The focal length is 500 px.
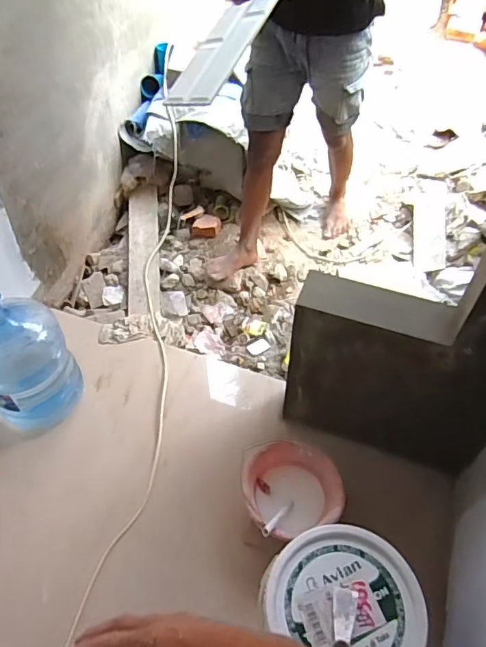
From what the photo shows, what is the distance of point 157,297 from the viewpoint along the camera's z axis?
6.423 ft

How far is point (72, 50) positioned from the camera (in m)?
1.67

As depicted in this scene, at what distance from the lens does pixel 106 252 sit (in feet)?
6.88

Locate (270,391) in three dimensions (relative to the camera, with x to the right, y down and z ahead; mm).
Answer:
(92, 225, 1664)

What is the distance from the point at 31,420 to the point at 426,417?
1.16 metres

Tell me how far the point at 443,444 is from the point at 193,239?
1256 mm

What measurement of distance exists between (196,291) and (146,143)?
0.62 m

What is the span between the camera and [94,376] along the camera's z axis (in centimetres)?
169.5

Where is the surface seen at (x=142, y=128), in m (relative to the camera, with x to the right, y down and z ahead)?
(-0.403, -0.782, 2.023)

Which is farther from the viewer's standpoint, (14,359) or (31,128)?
(31,128)

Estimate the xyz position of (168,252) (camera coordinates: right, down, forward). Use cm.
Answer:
(-30.8, -29.1, 206.7)

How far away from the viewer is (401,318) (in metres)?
1.15

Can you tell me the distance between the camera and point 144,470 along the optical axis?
1.50 m

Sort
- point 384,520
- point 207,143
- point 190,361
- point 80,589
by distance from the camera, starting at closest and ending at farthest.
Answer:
point 80,589, point 384,520, point 190,361, point 207,143

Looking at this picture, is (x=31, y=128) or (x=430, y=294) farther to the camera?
(x=430, y=294)

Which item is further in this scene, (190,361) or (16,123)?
(190,361)

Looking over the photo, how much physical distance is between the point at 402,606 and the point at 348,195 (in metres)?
1.84

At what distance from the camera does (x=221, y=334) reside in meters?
1.91

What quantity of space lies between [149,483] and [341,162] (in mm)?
1396

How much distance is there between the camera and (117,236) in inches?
86.32

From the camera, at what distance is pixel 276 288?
2005mm

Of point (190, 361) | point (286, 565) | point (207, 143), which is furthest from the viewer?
point (207, 143)

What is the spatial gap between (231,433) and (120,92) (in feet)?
4.53
